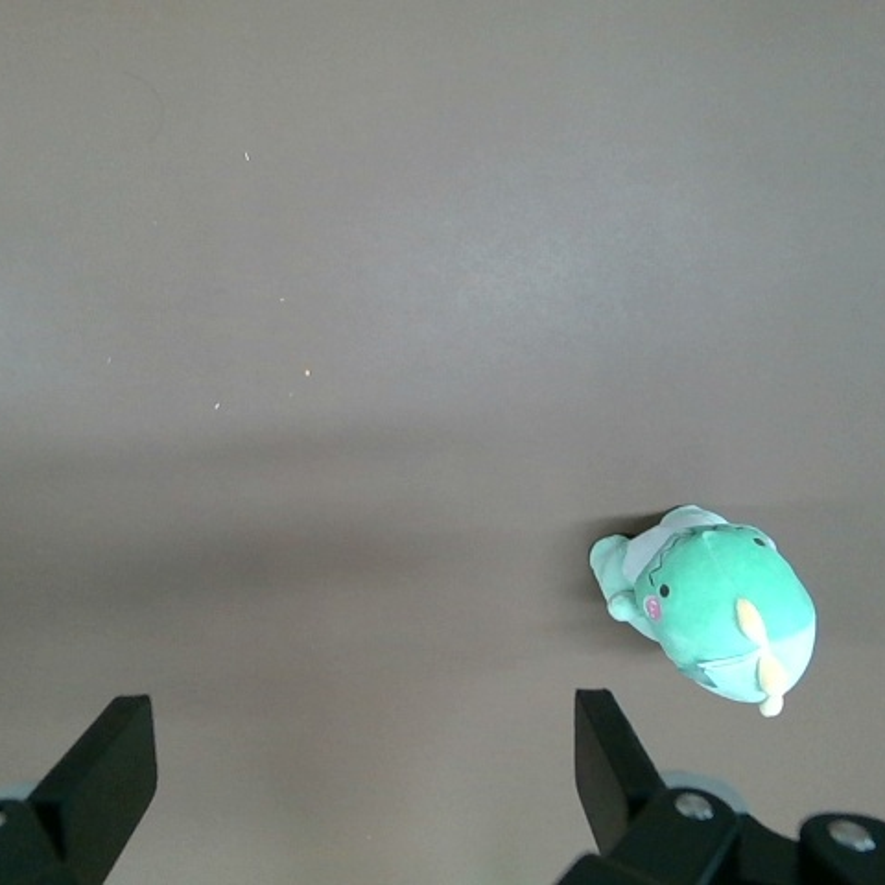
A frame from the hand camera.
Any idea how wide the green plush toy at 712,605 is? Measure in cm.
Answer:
approx. 9.9 cm
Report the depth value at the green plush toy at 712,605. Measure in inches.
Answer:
approx. 16.9 in
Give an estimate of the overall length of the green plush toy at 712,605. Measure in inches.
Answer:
approx. 5.8 in
